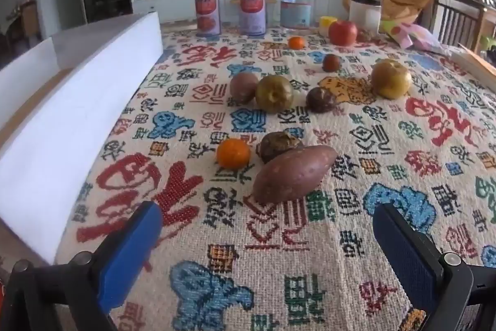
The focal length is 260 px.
* **the sweet potato width, estimated:** 1.6 in
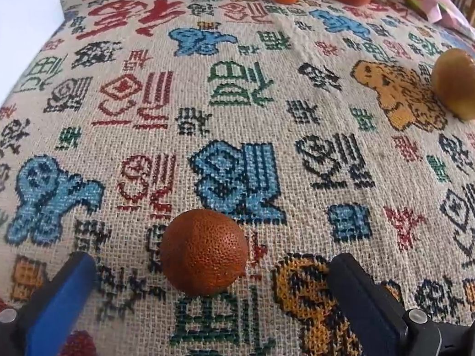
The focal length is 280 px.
* **the dark orange mandarin width, estimated:** 1.3 in
